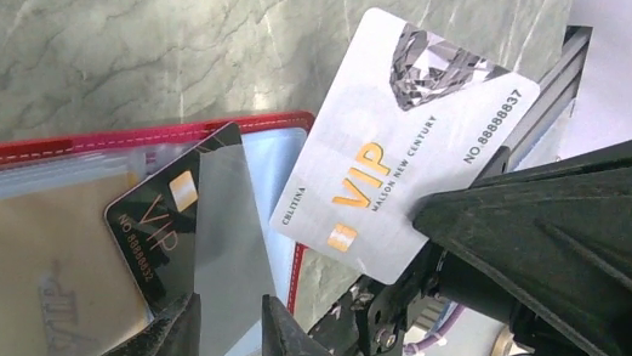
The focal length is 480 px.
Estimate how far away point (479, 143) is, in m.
0.143
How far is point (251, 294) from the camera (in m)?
0.190
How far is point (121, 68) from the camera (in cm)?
12.7
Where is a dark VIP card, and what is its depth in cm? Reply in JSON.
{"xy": [151, 221], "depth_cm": 14.1}
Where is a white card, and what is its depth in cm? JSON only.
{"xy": [417, 112], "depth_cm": 14.4}
